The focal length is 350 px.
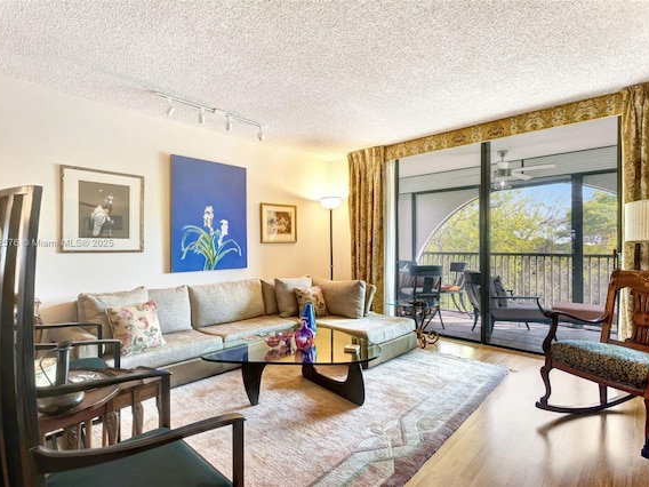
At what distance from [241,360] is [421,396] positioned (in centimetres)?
138

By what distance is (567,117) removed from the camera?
328 cm

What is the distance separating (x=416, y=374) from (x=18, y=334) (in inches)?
115

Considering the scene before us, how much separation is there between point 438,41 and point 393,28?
346 millimetres

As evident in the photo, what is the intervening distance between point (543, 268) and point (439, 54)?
8.64 feet

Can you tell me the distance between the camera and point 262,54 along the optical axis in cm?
246

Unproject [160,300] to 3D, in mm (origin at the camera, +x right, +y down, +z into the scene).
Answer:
(-1515, 524, 3302)

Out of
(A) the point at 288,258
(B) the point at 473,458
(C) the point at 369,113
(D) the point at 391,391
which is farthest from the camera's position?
(A) the point at 288,258

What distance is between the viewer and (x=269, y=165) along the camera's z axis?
4.67 metres

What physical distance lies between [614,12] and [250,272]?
397cm

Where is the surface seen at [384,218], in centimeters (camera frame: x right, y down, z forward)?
(82, -33, 476)

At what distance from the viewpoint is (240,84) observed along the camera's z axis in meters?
2.91

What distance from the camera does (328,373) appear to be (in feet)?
9.96

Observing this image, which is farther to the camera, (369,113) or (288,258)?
(288,258)

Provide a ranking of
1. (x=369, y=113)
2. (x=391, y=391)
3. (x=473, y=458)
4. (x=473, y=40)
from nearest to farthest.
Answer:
(x=473, y=458) < (x=473, y=40) < (x=391, y=391) < (x=369, y=113)

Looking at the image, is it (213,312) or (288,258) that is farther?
(288,258)

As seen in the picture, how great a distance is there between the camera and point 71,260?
3138 millimetres

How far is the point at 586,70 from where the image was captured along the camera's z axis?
8.63 feet

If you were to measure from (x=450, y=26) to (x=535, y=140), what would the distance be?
2.20 m

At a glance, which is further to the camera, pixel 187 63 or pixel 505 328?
pixel 505 328

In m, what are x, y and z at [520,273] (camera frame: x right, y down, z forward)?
(2.22, 0.34, 3.94)

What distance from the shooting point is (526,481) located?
5.67 feet

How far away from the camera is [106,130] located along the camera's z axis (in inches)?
132
